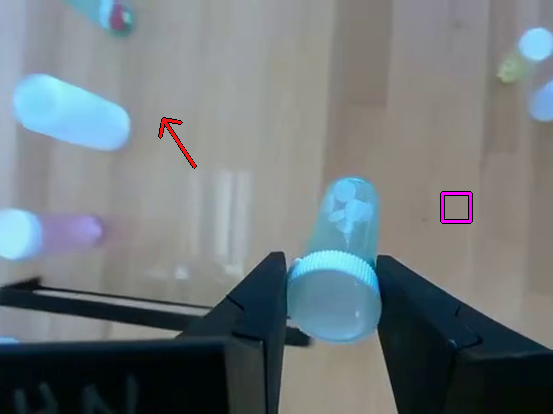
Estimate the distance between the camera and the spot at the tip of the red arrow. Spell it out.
Ten inches.

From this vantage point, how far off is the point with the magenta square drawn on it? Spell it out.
Fourteen inches.

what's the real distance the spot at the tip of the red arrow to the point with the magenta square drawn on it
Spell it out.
Eleven inches.

